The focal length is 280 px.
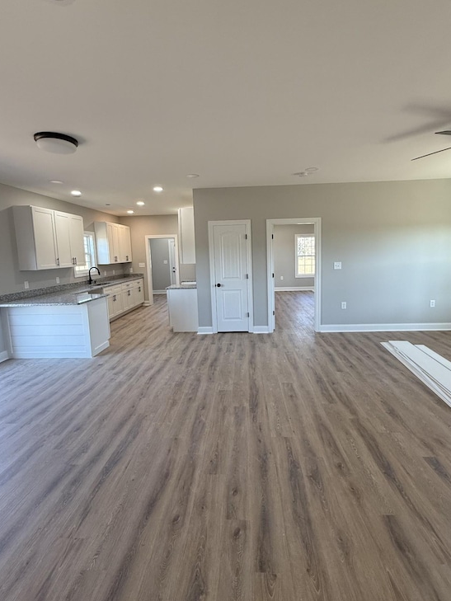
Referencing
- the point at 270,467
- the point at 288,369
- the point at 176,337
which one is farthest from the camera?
the point at 176,337

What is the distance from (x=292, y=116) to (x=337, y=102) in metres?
0.38

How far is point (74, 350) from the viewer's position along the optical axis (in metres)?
4.42

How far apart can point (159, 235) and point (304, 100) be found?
264 inches

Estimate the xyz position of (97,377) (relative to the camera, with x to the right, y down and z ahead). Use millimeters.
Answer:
(-1655, 977, 3679)

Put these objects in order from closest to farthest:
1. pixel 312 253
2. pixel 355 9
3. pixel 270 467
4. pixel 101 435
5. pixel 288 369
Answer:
pixel 355 9
pixel 270 467
pixel 101 435
pixel 288 369
pixel 312 253

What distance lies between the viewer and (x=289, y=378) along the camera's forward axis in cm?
340

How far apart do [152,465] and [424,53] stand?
321 cm

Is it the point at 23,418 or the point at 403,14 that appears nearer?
the point at 403,14

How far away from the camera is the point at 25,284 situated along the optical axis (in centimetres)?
482

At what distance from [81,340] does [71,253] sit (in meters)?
2.07

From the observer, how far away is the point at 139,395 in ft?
10.4

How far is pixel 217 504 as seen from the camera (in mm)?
1757

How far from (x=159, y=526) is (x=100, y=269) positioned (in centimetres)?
661

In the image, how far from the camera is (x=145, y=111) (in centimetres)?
213

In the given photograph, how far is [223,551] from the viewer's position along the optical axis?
1494 mm

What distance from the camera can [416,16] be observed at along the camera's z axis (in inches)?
49.7

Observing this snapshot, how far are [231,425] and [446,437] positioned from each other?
5.74 ft

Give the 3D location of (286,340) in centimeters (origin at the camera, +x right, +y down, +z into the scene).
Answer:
(107, 67, 485)

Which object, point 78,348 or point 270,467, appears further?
point 78,348

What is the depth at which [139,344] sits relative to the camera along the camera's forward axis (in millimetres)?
5022

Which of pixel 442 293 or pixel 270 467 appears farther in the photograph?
pixel 442 293

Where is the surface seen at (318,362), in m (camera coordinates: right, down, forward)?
(1.29, 0.84, 3.85)
